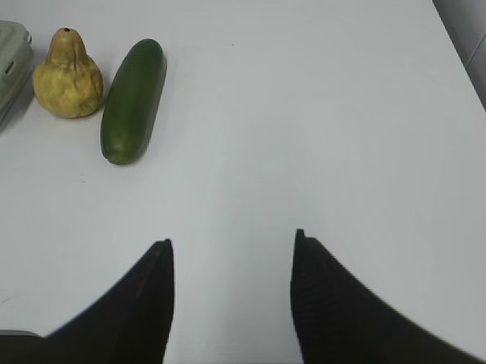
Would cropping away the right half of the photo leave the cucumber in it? yes
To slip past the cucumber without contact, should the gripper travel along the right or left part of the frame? right
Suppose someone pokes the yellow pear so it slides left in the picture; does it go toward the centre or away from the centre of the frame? away from the centre
